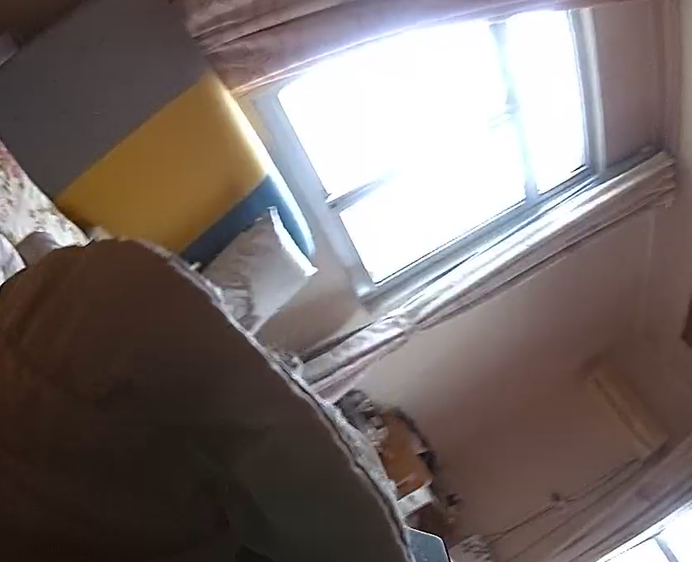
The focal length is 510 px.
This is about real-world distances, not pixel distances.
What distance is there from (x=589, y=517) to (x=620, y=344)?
1.393 metres

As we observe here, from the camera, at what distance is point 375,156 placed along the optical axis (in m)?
2.007

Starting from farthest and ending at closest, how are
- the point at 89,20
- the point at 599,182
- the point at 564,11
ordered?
the point at 599,182 → the point at 564,11 → the point at 89,20

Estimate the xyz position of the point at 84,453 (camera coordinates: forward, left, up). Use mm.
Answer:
(83, 50, -31)

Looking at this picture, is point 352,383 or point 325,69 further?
point 352,383

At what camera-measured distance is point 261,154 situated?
1476mm

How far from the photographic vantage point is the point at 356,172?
2.005m

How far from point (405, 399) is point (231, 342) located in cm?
282.5

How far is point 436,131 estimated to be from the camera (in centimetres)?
204.9

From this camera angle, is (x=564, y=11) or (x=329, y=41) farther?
(x=564, y=11)

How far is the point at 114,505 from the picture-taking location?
0.086m

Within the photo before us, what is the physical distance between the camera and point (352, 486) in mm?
71

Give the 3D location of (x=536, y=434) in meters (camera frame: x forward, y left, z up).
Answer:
(3.479, -1.432, -1.103)

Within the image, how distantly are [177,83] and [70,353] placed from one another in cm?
128.9

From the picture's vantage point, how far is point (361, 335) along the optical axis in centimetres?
225.9

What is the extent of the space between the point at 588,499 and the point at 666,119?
101.85 inches

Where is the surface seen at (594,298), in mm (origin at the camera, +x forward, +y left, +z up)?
(3053, -1624, -64)

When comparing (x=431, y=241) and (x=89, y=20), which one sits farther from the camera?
(x=431, y=241)

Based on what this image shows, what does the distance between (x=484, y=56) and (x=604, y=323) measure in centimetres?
220.8

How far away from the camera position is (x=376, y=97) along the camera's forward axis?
186.1cm

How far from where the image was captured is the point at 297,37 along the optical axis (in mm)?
1411

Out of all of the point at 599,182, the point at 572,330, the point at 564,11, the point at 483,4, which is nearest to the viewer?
the point at 483,4

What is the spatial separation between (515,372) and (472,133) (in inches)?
65.58
